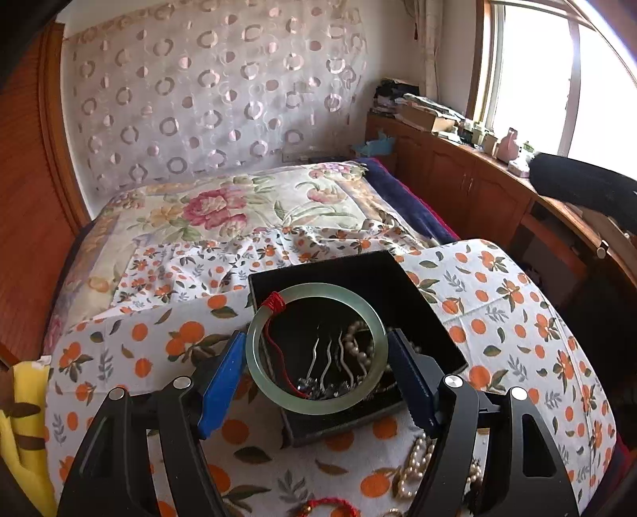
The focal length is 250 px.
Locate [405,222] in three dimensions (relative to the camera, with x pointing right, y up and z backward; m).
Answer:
(0.330, 0.185, -0.879)

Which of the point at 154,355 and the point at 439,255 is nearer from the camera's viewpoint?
the point at 154,355

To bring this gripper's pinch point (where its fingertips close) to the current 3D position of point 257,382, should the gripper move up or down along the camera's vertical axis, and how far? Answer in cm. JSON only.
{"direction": "down", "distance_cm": 1.8}

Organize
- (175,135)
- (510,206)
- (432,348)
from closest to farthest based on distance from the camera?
1. (432,348)
2. (510,206)
3. (175,135)

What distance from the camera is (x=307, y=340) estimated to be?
0.654 feet

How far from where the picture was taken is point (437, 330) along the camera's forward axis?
0.164 m

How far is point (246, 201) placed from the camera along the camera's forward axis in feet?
2.977

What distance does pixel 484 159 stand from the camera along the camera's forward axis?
3.269 feet

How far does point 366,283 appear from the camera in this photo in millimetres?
223

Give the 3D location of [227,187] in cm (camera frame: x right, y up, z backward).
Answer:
(-40.0, 36.6, -98.8)

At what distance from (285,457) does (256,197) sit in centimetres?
92.5

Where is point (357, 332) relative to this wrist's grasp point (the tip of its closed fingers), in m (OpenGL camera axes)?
(0.033, -0.016, -0.067)

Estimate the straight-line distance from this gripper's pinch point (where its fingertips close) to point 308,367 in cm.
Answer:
6.9

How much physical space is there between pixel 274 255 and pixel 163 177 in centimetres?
150.3

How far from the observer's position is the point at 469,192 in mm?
1160

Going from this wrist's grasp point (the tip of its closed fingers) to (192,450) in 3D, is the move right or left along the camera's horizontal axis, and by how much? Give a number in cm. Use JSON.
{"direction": "left", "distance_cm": 3.1}

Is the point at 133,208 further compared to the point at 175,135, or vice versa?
the point at 175,135

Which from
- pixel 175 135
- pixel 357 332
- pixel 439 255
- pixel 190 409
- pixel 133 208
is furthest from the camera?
pixel 175 135

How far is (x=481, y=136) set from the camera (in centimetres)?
118.8

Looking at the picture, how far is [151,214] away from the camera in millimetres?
819

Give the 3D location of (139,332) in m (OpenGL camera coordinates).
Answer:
(-0.182, -0.063, -0.196)

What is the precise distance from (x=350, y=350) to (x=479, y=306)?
0.180 metres

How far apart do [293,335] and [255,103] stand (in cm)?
181.6

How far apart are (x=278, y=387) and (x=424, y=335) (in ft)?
0.411

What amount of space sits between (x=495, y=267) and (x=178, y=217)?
0.982 meters

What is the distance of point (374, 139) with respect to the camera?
1.800 meters
